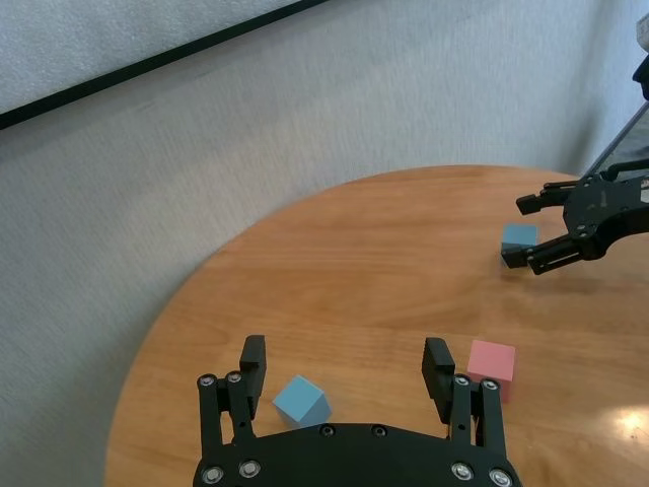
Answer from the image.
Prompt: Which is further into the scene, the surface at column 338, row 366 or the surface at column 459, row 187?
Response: surface at column 459, row 187

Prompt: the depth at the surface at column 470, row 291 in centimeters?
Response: 38.3

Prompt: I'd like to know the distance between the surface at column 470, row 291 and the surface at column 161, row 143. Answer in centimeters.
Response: 37.2

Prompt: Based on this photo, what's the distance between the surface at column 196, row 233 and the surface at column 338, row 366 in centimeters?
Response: 27.4

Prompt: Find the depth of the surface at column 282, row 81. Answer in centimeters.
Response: 53.8

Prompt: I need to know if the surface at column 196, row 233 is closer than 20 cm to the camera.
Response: no

